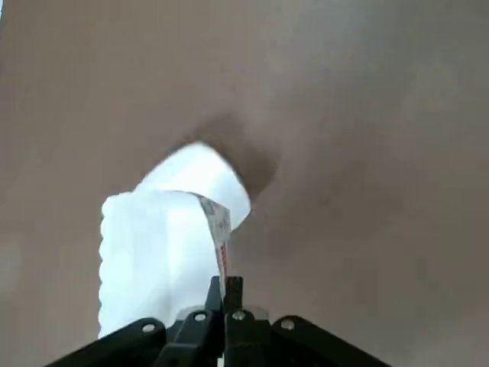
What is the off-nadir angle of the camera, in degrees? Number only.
23

